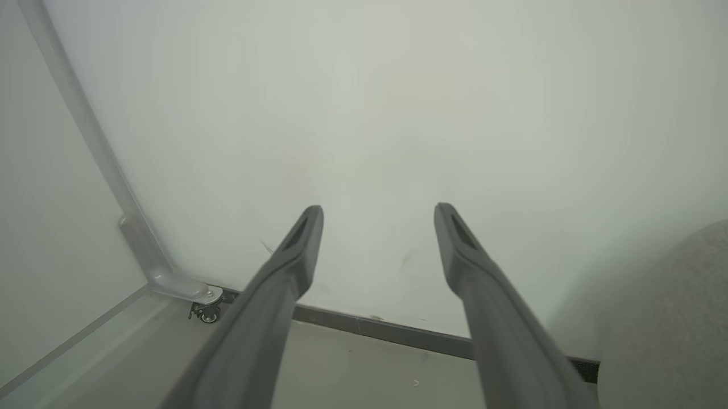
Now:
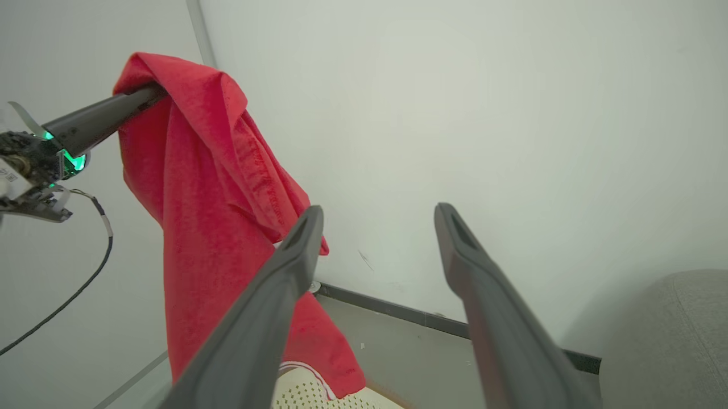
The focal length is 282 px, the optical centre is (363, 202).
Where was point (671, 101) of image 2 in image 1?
out of view
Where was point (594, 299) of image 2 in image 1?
[583, 274]
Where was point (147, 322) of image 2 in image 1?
out of view
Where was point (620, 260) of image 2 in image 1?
[620, 209]
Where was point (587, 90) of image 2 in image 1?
out of view
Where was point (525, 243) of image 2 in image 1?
[479, 200]
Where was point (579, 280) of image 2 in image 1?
[561, 248]
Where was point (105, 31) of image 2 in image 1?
out of view
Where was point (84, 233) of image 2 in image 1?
out of view
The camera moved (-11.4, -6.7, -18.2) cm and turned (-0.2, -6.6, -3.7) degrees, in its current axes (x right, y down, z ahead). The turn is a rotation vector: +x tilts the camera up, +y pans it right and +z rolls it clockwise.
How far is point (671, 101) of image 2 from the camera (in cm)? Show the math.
In image 1: out of view, so can't triangulate
Estimated depth ~ 33.1 cm
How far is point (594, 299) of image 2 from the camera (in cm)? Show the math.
In image 1: (583, 274)
Lens distortion: too large to triangulate
Estimated depth ~ 47.0 cm
